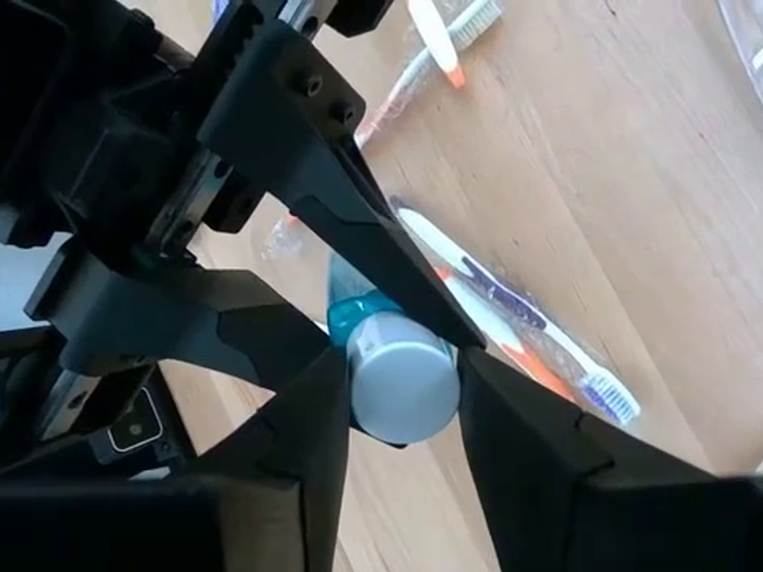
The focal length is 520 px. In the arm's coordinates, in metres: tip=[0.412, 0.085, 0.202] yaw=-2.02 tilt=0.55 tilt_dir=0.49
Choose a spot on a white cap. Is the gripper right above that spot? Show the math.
White cap: pixel (406, 386)
Going straight down, the gripper lands at: (538, 299)
Offset right in the image ~ 0.001 m
Offset up in the image ~ -0.002 m
Image right, in the arm's axes = (cos(yaw), sin(yaw)) = (cos(-2.02), sin(-2.02)) = (-0.434, -0.901)
Image up, in the arm's axes = (-sin(yaw), cos(yaw)) = (0.901, -0.434)
Move = offset right * image right + offset up * image up = 0.001 * (-0.434, -0.901) + (-0.002) * (0.901, -0.434) = (-0.002, 0.000) m
Goal = tip + move = (0.412, 0.085) + (-0.002, 0.000) = (0.410, 0.085) m
Length of the move = sqrt((-0.002)**2 + 0.000**2) = 0.002 m
Lined up (within 0.02 m)? 0.002 < 0.02, so yes
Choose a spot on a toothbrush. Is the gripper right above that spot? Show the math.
Toothbrush: pixel (596, 383)
Going straight down, the gripper lands at: (538, 299)
Offset right in the image ~ 0.032 m
Offset up in the image ~ -0.045 m
Image right, in the arm's axes = (cos(yaw), sin(yaw)) = (cos(-2.02), sin(-2.02)) = (-0.434, -0.901)
Image up, in the arm's axes = (-sin(yaw), cos(yaw)) = (0.901, -0.434)
Move = offset right * image right + offset up * image up = 0.032 * (-0.434, -0.901) + (-0.045) * (0.901, -0.434) = (-0.054, -0.009) m
Goal = tip + move = (0.412, 0.085) + (-0.054, -0.009) = (0.358, 0.076) m
Length of the move = sqrt((-0.054)**2 + (-0.009)**2) = 0.055 m
Lined up (within 0.02 m)? 0.055 >= 0.02, so no
